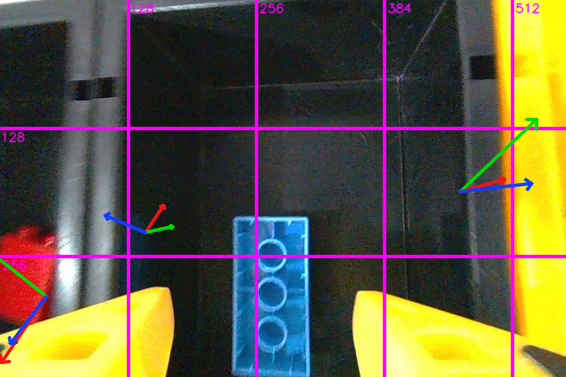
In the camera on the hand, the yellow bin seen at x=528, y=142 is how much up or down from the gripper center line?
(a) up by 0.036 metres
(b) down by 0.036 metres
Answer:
a
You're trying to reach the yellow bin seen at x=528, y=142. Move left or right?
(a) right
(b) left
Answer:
a
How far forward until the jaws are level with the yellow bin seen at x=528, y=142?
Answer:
0.022 metres
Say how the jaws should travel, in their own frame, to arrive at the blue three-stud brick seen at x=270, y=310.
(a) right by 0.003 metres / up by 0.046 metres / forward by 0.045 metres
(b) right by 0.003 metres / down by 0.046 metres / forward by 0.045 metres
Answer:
b
